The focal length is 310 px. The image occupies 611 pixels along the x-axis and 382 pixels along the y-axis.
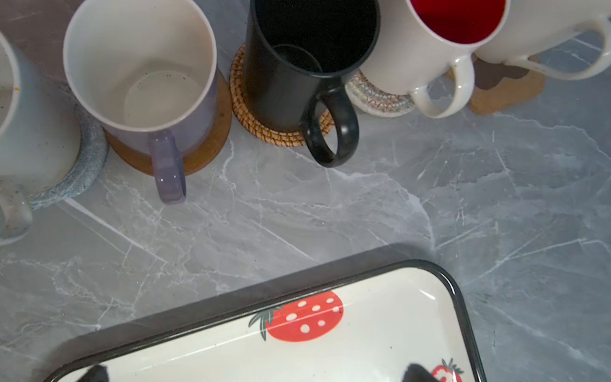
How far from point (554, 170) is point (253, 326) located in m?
0.33

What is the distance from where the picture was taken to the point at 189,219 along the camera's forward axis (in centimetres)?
25.8

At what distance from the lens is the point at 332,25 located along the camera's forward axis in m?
0.25

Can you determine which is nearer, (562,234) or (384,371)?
(384,371)

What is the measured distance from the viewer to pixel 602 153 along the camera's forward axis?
373mm

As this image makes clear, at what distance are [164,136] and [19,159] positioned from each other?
0.09 meters

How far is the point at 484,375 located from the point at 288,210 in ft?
0.69

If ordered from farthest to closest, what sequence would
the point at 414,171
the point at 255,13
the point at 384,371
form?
the point at 414,171 → the point at 384,371 → the point at 255,13

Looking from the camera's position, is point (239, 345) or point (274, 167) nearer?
point (239, 345)

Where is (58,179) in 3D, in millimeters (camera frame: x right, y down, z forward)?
(-189, -9, 216)

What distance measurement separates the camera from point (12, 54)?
0.499 ft

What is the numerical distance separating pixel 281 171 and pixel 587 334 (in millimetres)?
321

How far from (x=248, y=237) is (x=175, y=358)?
10.8 centimetres

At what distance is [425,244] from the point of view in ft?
1.01

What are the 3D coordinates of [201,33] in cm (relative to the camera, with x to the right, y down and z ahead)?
(-6.9, -9.6, 20.2)

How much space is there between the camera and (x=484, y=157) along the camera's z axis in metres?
0.34

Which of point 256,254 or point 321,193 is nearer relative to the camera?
point 256,254

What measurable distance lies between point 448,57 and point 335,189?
0.405 ft

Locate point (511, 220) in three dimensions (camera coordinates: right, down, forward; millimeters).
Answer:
(192, 27, 335)

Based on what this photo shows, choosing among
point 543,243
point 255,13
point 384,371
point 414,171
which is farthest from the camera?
point 543,243

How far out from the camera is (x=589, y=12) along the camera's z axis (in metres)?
0.26

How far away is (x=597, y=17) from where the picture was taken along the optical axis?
260 mm

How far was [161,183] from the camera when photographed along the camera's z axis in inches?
7.15
